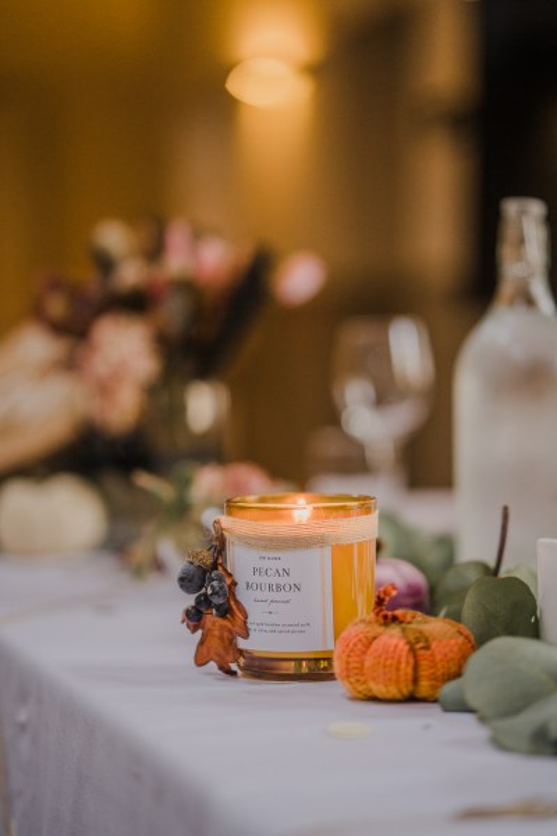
**Question:** How long is the blurred pink flower near (119, 369) in actual size?
**Answer:** 3.9 inches

**Question:** From the camera, how far is the amber glass candle jar?
**Answer:** 34.7 inches

**Question:** Which one is more distant from the lens: the candle jar rim or the orange knit pumpkin near (400, 652)?
**Answer:** the candle jar rim

**Question:** Quick check: the amber glass candle jar wider than 1 inch? (yes/no)
**Answer:** yes

**Question:** Give an estimate of the overall length of the candle jar rim.
**Answer:** 3.2 inches

**Question:** How wide should I open the fingers to get around the wine glass?
**Answer:** 3.9 inches

**Question:** What's the as-the-crow-flies distance from the orange knit pumpkin near (400, 652) to the amber glass candle jar near (300, 577)?
**Answer:** 3.0 inches

**Question:** How wide is the orange knit pumpkin near (400, 652) where the fingers would close on it?
**Answer:** 2.6 inches

